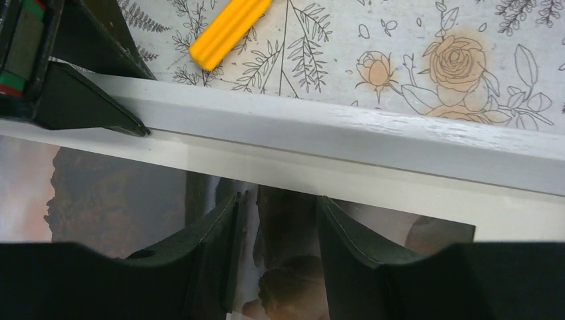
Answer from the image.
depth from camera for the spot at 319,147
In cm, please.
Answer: 14.5
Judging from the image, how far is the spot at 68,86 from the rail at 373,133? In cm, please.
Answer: 11.9
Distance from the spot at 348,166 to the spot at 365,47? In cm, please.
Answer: 6.4
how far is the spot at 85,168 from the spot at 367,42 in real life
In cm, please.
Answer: 18.9
